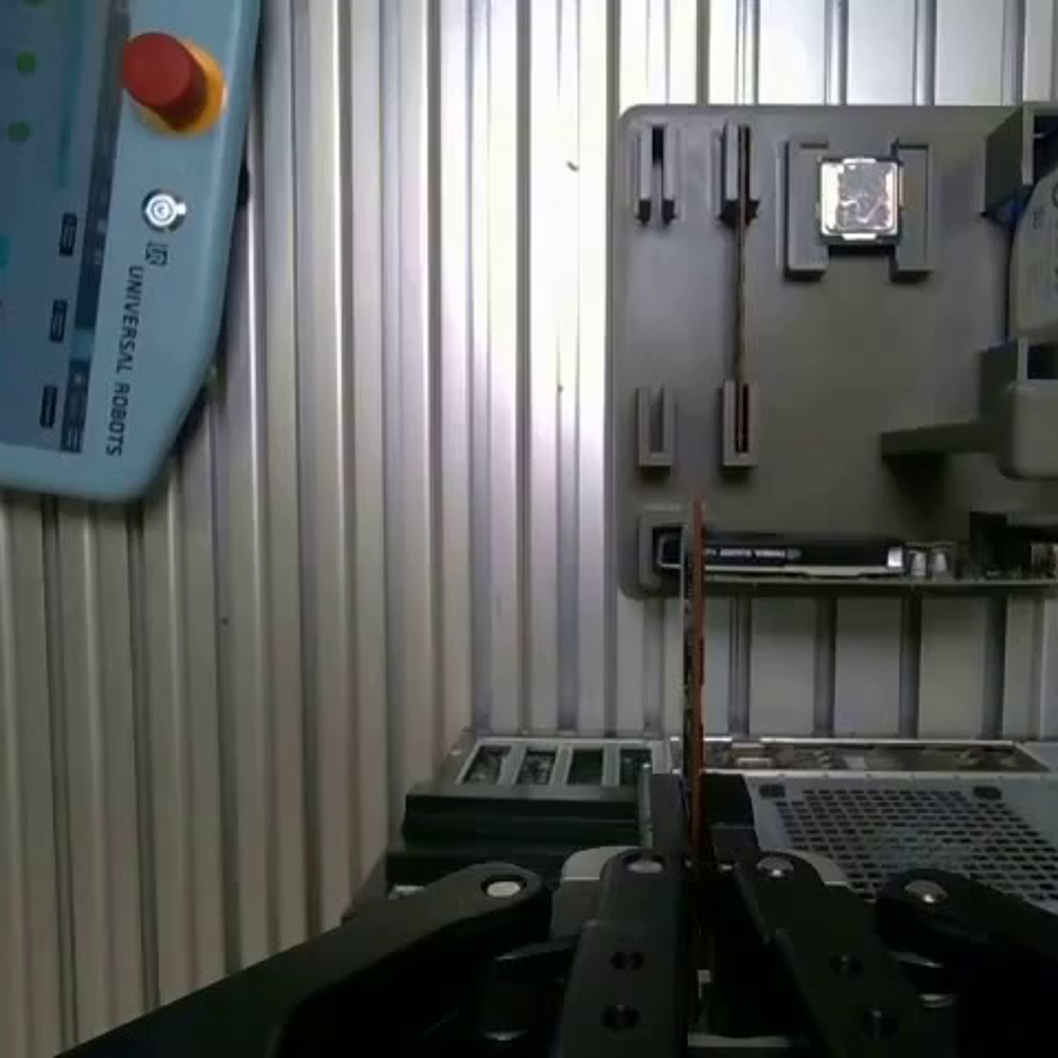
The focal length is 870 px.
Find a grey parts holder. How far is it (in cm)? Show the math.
Position in the image: (869, 325)
Edge pixels: (612, 355), (1003, 291)
Apparent span = sqrt((1003 - 612)^2 + (355 - 291)^2) = 396 px
True span ≈ 17.5 cm
Depth = focal length * true span / apparent span = 870 * 17.5 / 396 = 38.4 cm
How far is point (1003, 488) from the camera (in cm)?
38.8
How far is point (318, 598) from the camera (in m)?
0.40
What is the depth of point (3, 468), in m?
0.36
